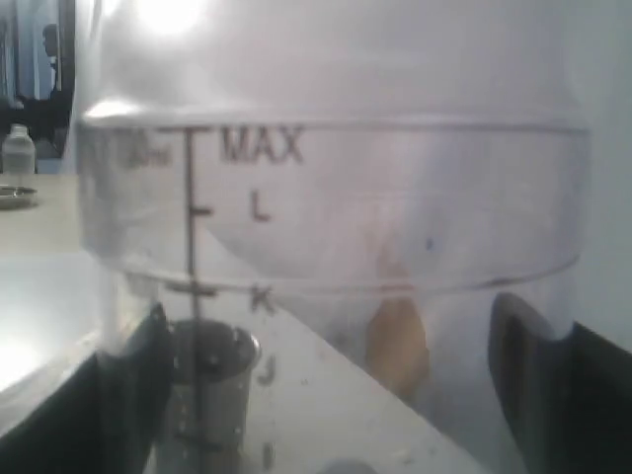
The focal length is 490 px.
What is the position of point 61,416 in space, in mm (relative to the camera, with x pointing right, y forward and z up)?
(-38, 75, -30)

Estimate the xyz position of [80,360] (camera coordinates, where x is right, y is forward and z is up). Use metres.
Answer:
(-0.042, 0.089, -0.026)

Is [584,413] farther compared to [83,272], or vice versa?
[83,272]

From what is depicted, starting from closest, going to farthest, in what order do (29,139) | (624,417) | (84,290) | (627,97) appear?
(624,417)
(627,97)
(84,290)
(29,139)

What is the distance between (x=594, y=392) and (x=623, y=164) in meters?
0.342

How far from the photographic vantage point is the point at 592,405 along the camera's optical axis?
0.077 meters

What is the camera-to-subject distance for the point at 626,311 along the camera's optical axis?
35.7cm

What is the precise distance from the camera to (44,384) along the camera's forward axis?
0.266ft

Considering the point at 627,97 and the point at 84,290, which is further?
the point at 84,290

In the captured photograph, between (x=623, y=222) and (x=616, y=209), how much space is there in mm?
10

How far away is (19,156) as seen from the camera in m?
1.357

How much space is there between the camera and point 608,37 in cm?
36.3

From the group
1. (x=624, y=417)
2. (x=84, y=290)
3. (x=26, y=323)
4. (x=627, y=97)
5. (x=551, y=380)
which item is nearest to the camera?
(x=624, y=417)

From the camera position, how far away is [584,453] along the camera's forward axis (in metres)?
0.080

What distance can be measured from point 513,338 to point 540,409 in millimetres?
15

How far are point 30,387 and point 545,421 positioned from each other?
9.2 cm

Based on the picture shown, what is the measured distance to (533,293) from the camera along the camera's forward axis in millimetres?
384

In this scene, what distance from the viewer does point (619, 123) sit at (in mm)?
361

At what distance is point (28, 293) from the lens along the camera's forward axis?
0.696m

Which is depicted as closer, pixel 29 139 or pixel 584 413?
pixel 584 413

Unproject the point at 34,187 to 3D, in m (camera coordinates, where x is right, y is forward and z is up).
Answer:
(-0.810, 1.417, 0.084)

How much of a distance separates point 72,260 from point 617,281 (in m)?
0.845

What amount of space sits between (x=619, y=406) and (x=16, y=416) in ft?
0.286
